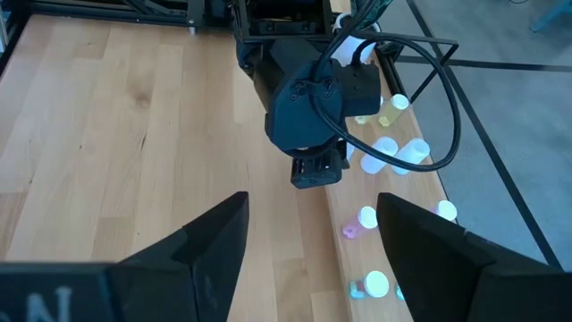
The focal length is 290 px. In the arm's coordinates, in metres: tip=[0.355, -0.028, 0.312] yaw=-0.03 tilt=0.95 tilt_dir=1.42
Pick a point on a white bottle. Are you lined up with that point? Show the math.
White bottle: pixel (414, 152)
Where the gripper would land if it went straight down: (253, 307)
Error right in the image ≈ 0.214 m
Error up in the image ≈ 0.196 m
Image right, in the arm's axes = (cos(yaw), sin(yaw)) = (cos(-0.03), sin(-0.03)) = (1.000, -0.030)
Image up, in the arm's axes = (-sin(yaw), cos(yaw)) = (0.030, 1.000)
Move = error right × image right + error up × image up = 0.214 × (1.000, -0.030) + 0.196 × (0.030, 1.000) = (0.220, 0.190) m
New position = tip + move = (0.355, -0.028) + (0.220, 0.190) = (0.575, 0.162) m
Distance to move = √(0.220² + 0.190²) = 0.291 m
Lined up (within 0.02 m)? 0.291 ≥ 0.02, so no
